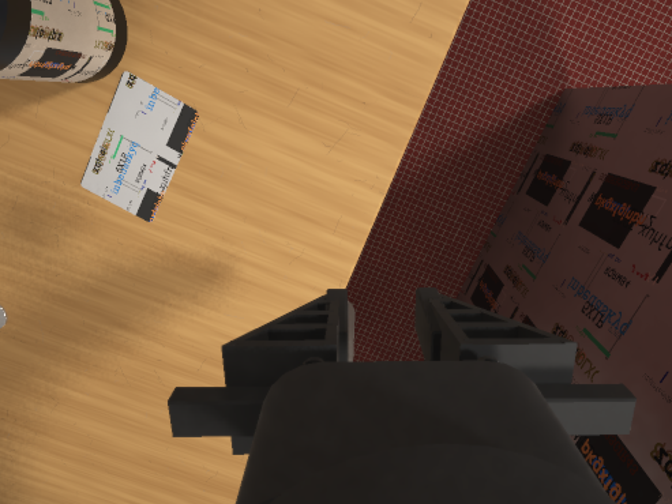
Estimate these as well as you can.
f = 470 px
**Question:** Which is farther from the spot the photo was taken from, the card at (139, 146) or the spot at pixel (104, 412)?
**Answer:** The spot at pixel (104, 412).

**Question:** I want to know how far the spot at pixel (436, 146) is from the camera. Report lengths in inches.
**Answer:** It's about 40.6 inches away.

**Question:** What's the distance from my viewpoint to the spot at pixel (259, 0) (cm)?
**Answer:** That's 28.7 centimetres.

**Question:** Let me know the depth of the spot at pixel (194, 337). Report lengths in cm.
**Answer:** Maybe 36.1 centimetres.

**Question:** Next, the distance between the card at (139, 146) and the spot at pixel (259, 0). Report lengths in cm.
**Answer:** Around 12.2 centimetres.

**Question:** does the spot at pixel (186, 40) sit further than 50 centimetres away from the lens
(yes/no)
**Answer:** no

